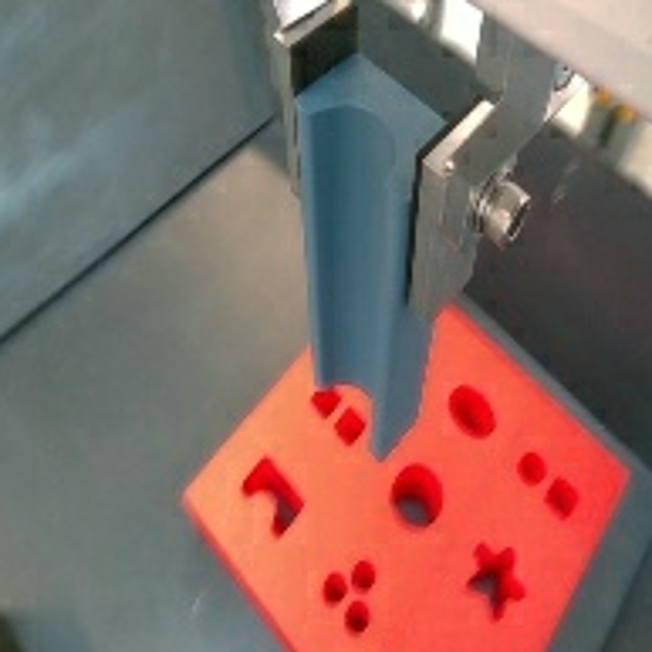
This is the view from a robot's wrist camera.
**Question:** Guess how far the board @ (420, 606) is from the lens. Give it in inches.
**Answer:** It's about 13.4 in away.

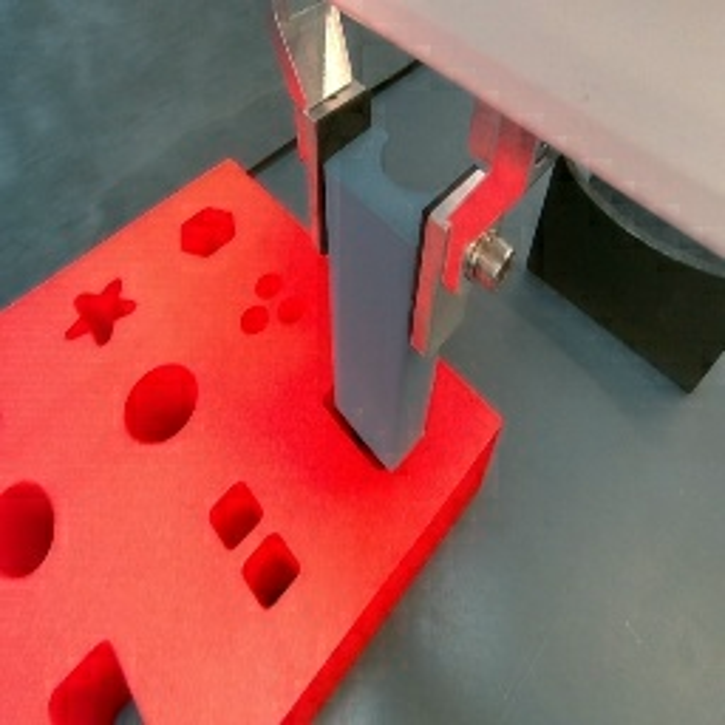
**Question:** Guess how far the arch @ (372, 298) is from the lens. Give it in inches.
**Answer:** It's about 5.5 in away.

